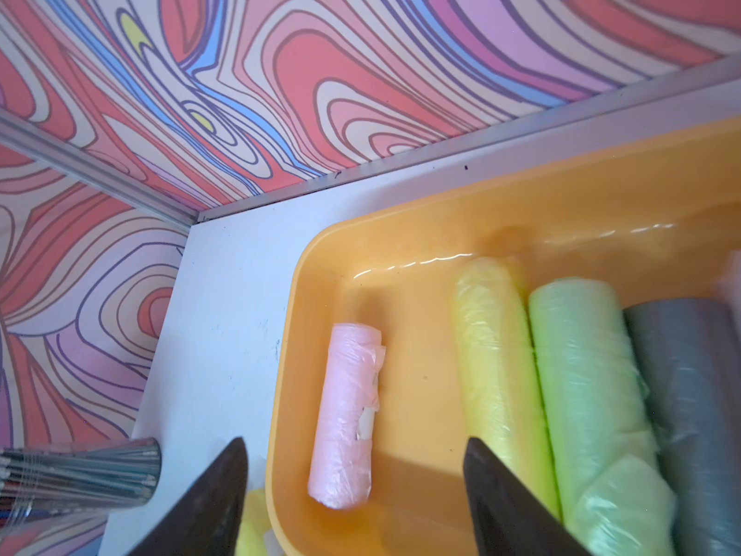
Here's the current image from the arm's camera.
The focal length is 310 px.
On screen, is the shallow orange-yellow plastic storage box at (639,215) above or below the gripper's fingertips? above
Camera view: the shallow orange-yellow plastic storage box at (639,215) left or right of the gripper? right
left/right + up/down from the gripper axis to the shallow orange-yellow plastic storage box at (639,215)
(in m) right: 0.192, up: 0.029
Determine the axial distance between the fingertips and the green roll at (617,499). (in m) 0.031
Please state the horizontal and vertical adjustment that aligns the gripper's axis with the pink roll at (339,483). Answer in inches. left: 0.5, down: 6.3
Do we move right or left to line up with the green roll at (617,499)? right
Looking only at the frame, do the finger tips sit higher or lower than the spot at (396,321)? lower
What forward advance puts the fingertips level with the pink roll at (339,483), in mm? 91
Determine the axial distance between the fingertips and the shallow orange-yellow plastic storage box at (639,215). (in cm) 14.6
